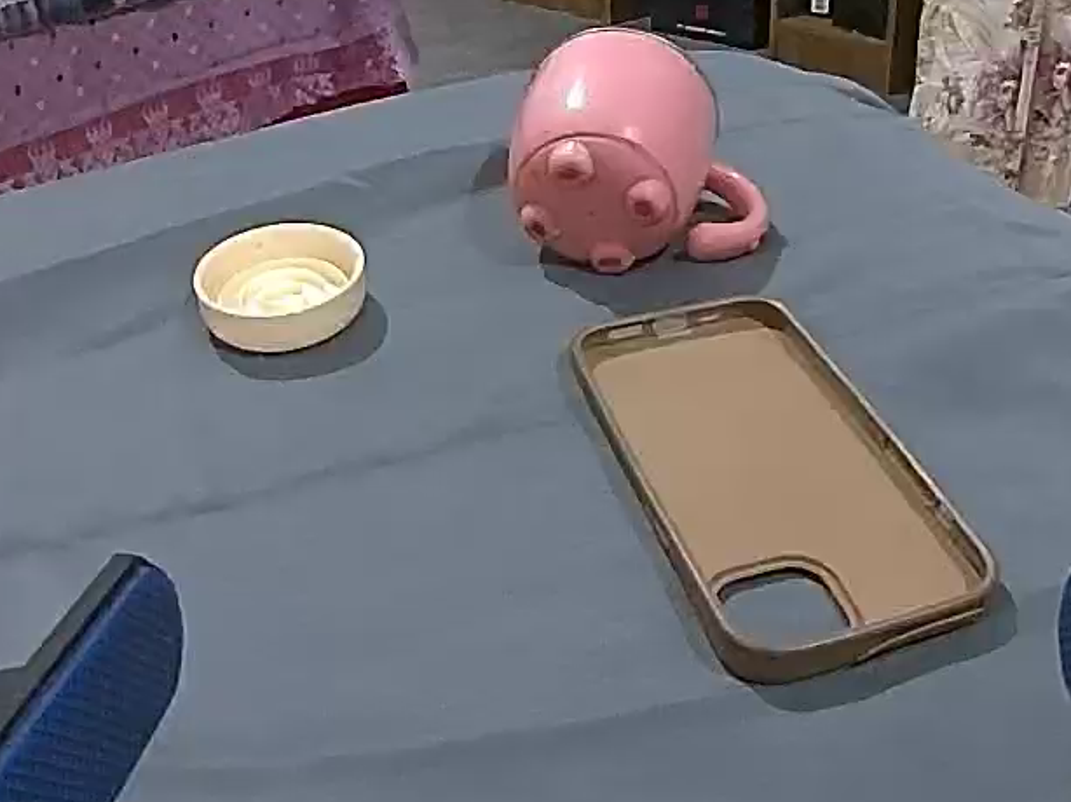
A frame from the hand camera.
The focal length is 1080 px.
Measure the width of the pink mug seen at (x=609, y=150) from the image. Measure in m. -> 0.079 meters.
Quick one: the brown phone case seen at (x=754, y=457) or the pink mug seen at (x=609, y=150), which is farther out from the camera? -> The pink mug.
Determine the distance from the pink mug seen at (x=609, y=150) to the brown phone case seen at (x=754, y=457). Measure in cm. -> 12.7 centimeters.
